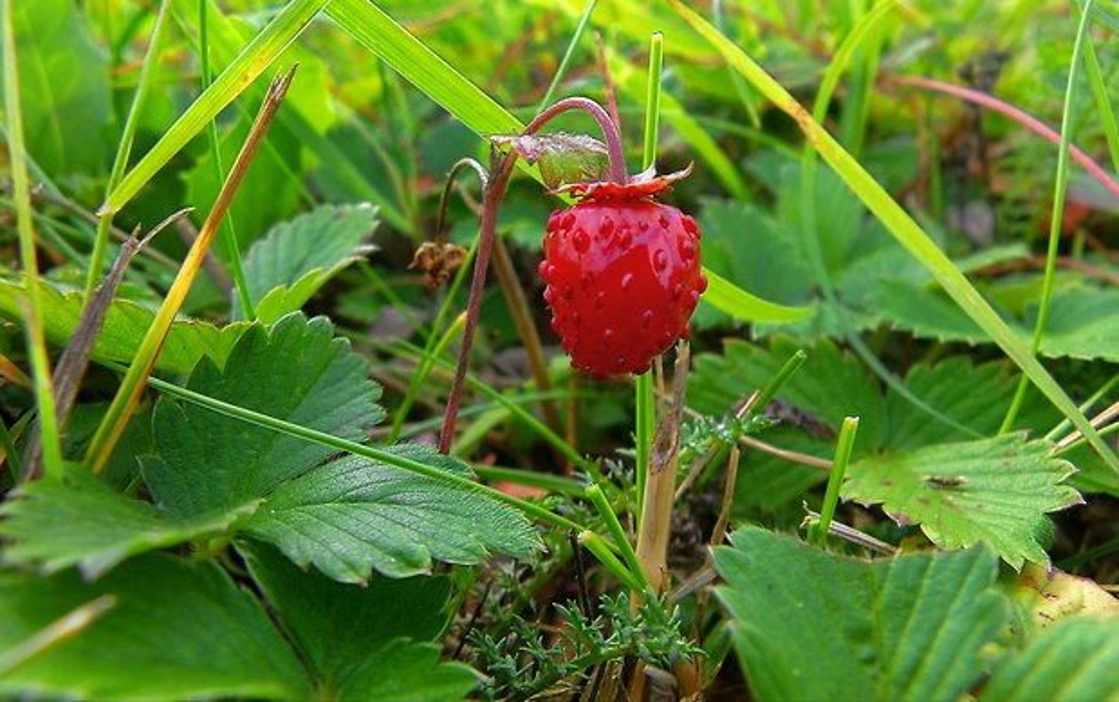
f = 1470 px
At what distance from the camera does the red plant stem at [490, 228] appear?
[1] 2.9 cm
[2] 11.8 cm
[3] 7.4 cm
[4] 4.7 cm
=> 2
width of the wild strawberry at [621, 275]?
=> 1.3 cm
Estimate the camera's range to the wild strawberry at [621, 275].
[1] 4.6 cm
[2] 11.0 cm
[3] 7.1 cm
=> 2
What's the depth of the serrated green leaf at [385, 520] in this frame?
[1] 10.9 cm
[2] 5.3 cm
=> 1
